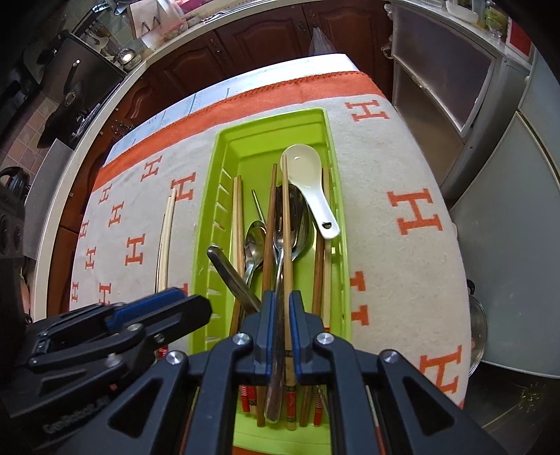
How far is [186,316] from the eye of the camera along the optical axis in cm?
10.4

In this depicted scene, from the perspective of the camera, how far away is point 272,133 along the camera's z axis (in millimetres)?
213

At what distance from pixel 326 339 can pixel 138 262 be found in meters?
0.275

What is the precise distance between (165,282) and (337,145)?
9.92 inches

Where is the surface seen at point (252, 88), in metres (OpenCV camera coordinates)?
(-0.050, -0.274, 0.311)

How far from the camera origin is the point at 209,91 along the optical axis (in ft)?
1.178

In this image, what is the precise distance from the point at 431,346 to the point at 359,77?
367 millimetres

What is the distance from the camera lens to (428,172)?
0.585ft

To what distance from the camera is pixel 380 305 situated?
15.6 centimetres

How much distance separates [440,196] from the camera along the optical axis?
171mm

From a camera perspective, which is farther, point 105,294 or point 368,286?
point 105,294

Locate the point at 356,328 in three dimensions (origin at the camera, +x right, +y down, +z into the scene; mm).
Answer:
(61, 70, 155)

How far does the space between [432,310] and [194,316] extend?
0.588ft

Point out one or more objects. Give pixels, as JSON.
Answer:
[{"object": "metal spoon", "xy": [278, 280]}]

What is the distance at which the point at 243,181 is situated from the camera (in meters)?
0.231

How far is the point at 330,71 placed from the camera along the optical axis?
277 mm

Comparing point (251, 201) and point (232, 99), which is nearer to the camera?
point (251, 201)

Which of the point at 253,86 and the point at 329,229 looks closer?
the point at 329,229
